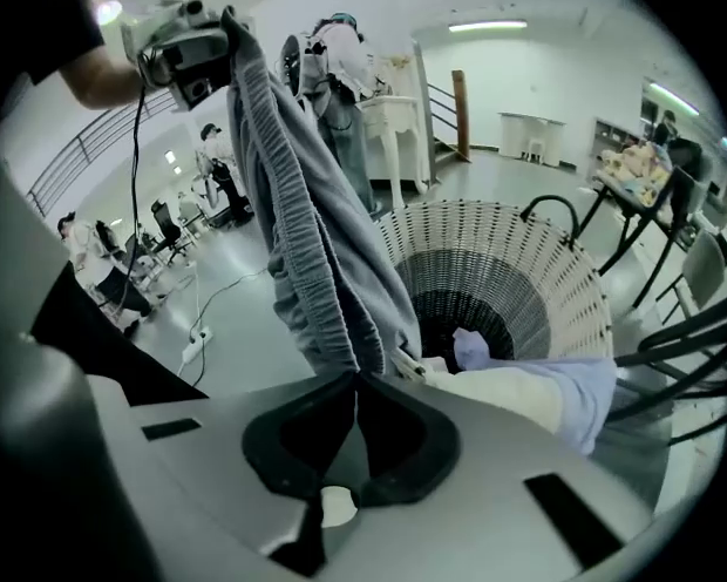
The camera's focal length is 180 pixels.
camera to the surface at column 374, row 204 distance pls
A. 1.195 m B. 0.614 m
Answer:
A
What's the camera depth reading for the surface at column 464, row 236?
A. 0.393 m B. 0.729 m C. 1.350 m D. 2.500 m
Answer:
A
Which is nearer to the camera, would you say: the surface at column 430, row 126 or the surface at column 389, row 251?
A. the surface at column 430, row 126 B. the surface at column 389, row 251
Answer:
B
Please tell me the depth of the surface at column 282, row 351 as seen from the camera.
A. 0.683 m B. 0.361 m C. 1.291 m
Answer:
A
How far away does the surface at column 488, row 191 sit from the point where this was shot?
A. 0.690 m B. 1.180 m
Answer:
B
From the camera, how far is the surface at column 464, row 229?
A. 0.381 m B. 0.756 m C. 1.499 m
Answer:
A
